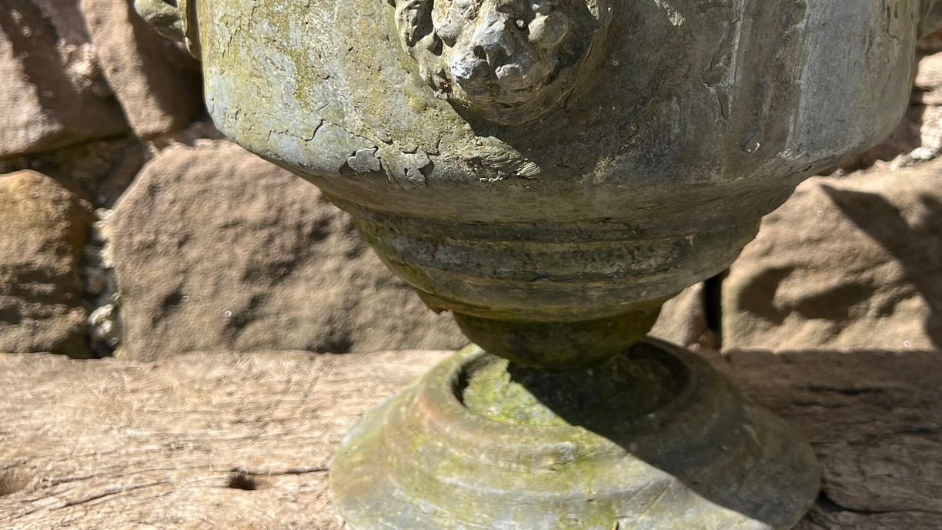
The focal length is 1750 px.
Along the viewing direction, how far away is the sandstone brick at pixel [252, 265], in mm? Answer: 870 mm
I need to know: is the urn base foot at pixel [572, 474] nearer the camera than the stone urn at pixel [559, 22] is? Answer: no
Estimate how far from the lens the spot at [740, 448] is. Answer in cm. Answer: 71.7 cm
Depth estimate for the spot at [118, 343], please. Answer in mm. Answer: 880 mm
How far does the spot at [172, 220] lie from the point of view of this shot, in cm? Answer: 86.6 cm
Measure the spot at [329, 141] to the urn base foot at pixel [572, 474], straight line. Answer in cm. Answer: 17.6 cm
